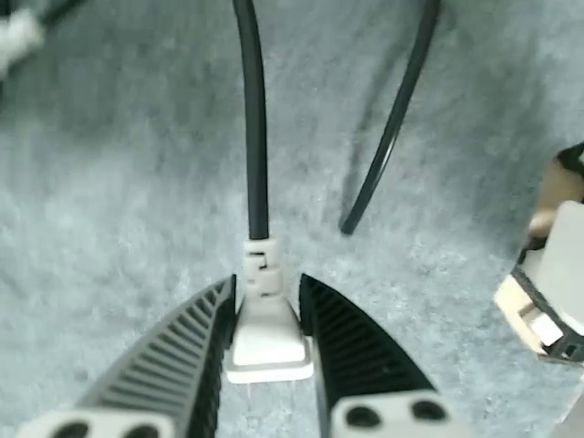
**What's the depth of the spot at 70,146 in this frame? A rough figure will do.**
15 cm.

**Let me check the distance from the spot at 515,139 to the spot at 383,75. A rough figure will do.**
7 cm.

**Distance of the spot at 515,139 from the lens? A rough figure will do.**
18 cm.

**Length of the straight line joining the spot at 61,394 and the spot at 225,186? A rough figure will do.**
14 cm.

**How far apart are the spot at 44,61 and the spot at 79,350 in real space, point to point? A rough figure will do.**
13 cm.

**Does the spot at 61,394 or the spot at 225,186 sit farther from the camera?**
The spot at 61,394.

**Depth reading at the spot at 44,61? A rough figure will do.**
14 cm.

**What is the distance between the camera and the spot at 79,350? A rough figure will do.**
19 cm.

